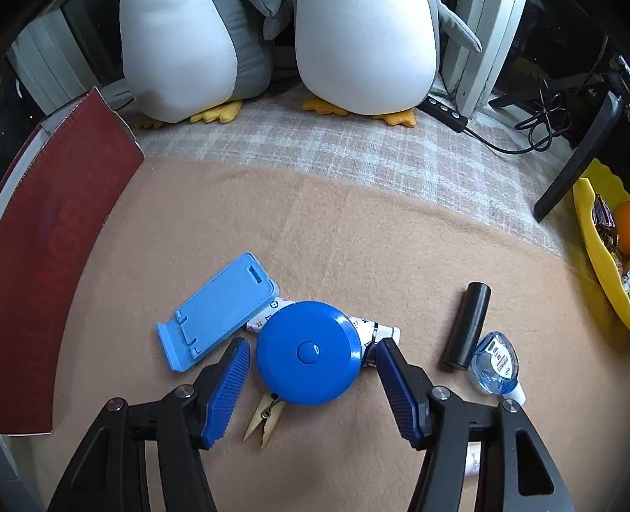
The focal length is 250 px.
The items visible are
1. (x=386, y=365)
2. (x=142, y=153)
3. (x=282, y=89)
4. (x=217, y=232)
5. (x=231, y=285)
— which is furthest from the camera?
(x=282, y=89)

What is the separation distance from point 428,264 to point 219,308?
12.8cm

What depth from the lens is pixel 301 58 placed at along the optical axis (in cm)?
16.5

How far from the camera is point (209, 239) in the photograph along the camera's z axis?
0.163 metres

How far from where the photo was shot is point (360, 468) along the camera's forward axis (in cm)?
10.3

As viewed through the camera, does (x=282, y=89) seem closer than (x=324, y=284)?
No

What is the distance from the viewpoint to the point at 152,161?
203 mm

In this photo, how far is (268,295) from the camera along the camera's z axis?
13.2cm

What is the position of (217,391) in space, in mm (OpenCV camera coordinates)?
(-33, 45, 72)

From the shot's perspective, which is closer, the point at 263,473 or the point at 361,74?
the point at 263,473

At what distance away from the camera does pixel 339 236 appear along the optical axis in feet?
0.523

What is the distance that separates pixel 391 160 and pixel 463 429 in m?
0.186

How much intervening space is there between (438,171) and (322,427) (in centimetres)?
20.0

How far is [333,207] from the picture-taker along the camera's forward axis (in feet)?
0.551

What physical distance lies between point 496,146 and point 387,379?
255 mm

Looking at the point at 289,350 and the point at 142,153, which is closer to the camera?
the point at 289,350

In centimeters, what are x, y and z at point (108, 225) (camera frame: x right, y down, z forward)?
(-18.9, -3.3, 17.6)

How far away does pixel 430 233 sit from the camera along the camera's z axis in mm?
158

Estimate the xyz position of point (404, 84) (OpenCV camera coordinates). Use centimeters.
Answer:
(7.0, -13.8, 15.9)

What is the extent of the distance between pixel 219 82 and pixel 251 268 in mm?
182

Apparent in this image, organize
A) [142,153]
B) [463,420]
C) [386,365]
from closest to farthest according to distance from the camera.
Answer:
[463,420] < [386,365] < [142,153]

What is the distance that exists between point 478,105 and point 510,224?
5.95 inches

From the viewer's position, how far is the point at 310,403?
0.102m
